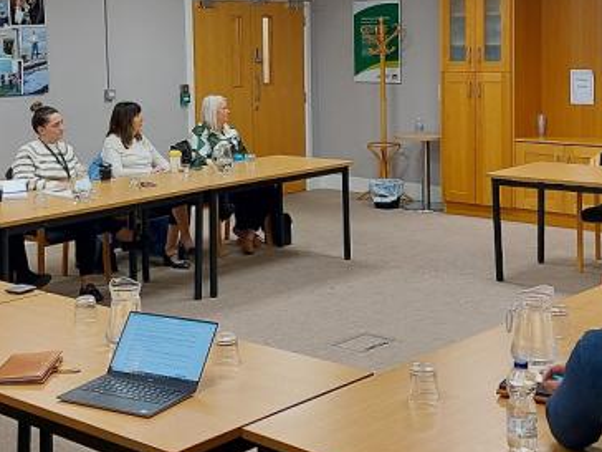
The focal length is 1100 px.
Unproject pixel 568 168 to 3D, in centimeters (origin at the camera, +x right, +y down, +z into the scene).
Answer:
(171, -37, 712)

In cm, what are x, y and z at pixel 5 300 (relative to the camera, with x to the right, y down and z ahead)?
(-100, 25, 371)

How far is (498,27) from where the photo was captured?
361 inches

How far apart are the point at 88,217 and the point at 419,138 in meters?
4.62

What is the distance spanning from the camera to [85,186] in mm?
6066

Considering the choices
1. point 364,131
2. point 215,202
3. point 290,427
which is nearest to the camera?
point 290,427

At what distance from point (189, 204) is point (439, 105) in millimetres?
3983

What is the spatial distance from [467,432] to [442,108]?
7424 mm

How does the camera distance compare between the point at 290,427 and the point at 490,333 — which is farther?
the point at 490,333

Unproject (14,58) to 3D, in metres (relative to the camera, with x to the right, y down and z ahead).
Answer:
(-2.21, -1.28, 8.37)

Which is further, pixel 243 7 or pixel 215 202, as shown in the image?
pixel 243 7

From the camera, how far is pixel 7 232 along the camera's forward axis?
541cm

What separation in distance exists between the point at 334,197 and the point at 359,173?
0.51 metres

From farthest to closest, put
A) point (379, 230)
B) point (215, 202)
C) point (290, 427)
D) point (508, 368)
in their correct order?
1. point (379, 230)
2. point (215, 202)
3. point (508, 368)
4. point (290, 427)

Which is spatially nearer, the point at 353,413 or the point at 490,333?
the point at 353,413

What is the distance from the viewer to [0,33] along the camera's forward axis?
27.0 ft

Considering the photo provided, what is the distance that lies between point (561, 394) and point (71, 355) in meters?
1.42

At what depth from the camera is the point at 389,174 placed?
10623 millimetres

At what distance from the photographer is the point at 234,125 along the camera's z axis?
33.9 ft

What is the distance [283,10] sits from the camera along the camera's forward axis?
10755mm

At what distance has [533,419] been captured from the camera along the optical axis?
7.52 ft

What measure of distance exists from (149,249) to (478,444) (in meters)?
5.40

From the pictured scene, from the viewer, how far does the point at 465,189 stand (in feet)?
31.4
